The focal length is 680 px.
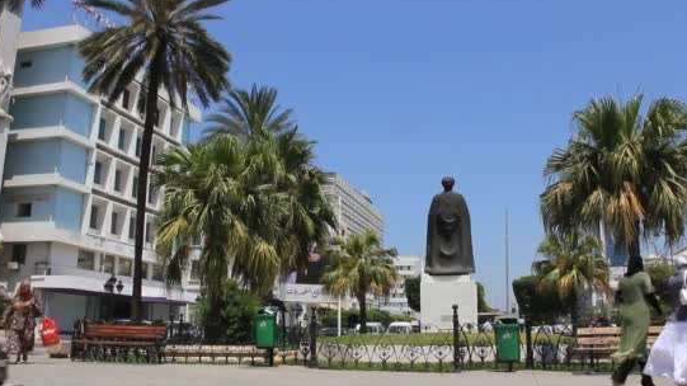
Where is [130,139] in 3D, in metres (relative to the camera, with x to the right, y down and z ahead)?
(-17.57, -4.45, 56.15)

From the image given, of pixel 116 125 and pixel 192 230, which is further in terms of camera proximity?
pixel 116 125

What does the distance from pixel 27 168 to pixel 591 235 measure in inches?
1677

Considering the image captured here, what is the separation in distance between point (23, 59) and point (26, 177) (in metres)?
9.13

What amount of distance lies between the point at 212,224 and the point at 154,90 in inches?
272

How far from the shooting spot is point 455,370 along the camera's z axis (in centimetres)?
1468

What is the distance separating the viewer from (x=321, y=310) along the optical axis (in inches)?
3091

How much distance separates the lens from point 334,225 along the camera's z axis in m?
29.9

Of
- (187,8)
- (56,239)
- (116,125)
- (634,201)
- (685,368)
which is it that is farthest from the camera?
(116,125)

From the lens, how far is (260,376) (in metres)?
13.2

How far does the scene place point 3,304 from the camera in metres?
8.25

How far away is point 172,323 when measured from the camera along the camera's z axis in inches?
852

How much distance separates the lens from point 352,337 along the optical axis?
1889 cm

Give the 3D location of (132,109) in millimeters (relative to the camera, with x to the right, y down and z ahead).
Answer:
(-17462, -6891, 56442)

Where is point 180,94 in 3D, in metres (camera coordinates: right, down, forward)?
(-6.34, -3.84, 26.56)

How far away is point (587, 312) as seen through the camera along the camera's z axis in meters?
73.6

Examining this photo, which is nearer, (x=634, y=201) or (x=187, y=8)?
(x=634, y=201)

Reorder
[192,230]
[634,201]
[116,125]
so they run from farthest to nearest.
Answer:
[116,125], [192,230], [634,201]

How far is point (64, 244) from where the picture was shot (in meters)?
46.9

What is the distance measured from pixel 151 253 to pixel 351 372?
148 ft

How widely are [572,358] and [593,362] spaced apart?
0.57 m

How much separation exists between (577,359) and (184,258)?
40.9 feet

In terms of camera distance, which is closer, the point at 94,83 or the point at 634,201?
the point at 634,201
